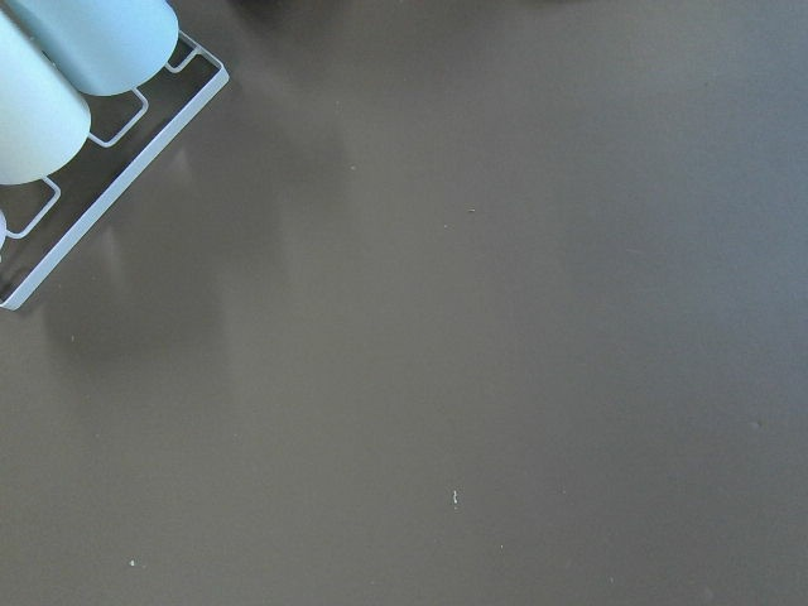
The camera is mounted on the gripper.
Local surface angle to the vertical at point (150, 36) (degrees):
24
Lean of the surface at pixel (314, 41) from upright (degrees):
90
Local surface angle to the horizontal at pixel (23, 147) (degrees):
63
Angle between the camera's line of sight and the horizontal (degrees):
80
